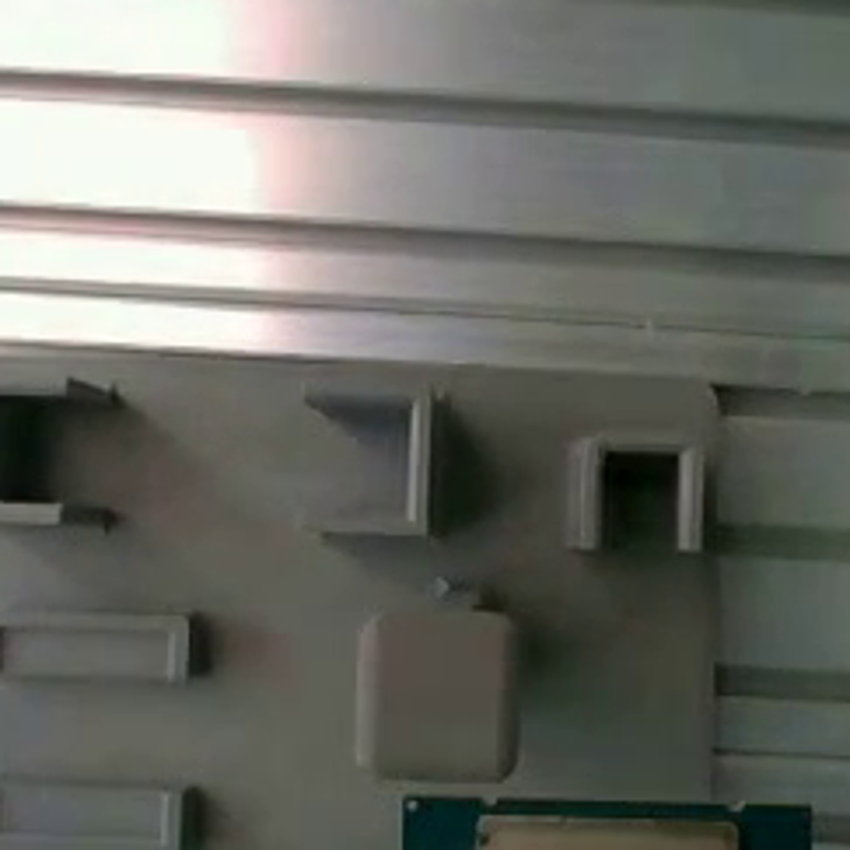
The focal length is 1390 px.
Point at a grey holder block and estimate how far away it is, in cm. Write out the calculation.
Pixel: (638, 480)
Opposite edges: (568, 491), (704, 491)
Size in pixels = 704 - 568 = 136 px
Physical size ~ 3.4 cm
Depth = focal length * physical size / size in pixels = 1390 * 3.4 / 136 = 34.8 cm
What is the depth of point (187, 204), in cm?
40.5
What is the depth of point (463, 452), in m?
0.39
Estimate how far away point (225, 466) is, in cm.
39.2
